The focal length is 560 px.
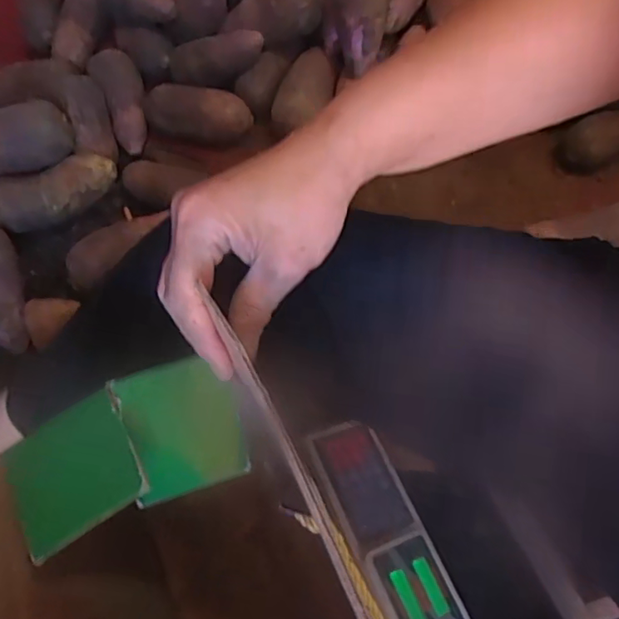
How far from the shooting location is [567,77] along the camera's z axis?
11.11 inches

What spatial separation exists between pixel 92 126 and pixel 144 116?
7.5 cm

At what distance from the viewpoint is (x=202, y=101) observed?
0.80 meters

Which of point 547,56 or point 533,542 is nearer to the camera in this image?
point 547,56

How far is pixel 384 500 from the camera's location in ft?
1.88

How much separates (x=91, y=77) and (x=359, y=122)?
2.182ft

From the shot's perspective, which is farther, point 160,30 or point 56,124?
point 160,30

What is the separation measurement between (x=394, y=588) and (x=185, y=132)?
65.2 centimetres

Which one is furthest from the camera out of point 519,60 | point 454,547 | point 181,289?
point 454,547

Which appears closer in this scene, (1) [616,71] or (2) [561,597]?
(1) [616,71]

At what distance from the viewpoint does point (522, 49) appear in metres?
0.27

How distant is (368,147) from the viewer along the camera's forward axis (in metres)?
0.27

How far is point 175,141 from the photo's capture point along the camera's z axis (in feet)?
2.74

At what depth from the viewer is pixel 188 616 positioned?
459 millimetres

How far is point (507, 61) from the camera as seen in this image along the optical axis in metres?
0.27

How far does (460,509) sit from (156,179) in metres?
0.57

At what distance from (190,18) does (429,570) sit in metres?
0.77

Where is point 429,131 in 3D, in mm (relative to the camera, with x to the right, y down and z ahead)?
(59, -87, 281)

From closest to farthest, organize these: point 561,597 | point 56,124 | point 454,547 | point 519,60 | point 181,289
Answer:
1. point 181,289
2. point 519,60
3. point 561,597
4. point 454,547
5. point 56,124

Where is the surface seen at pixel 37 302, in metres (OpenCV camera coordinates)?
(-0.327, -0.008, 0.672)

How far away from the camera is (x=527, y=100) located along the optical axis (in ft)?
0.95

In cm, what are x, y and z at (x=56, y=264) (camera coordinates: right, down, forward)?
(-35.6, -6.3, 78.6)

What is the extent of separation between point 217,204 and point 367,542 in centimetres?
40.4
